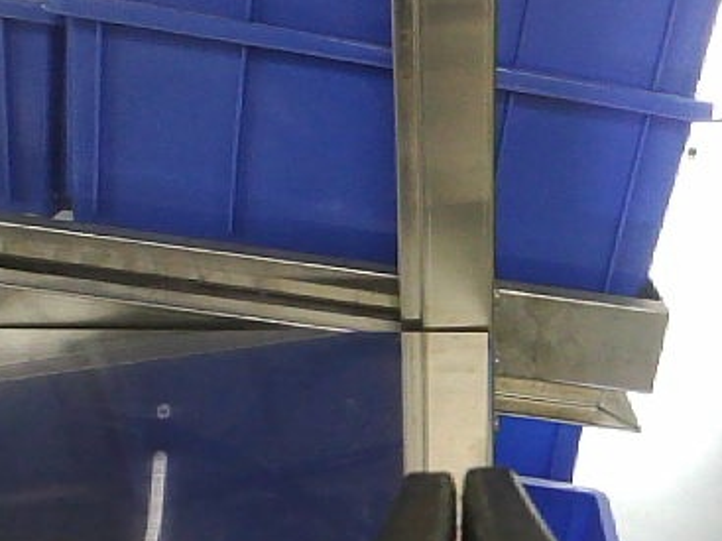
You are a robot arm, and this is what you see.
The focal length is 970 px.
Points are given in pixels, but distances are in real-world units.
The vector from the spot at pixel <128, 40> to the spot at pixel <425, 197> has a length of 24.6 centimeters.
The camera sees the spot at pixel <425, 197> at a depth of 62.6 centimeters.
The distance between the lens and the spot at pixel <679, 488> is 205.8 centimeters.
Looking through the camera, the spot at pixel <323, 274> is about 70.5 centimeters away.
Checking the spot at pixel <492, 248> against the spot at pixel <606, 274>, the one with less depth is the spot at pixel <492, 248>.
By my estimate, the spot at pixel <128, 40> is 70.6 centimeters from the camera.
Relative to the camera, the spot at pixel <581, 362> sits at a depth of 71.1 centimeters.
